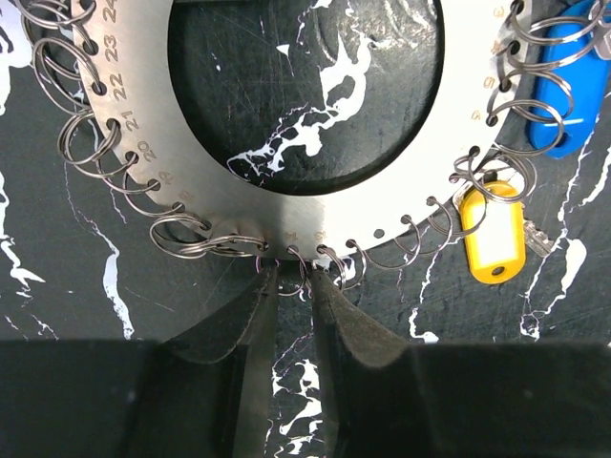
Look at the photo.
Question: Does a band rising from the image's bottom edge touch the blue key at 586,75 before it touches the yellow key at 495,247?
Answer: No

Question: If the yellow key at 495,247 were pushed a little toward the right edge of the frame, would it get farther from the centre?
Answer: Yes

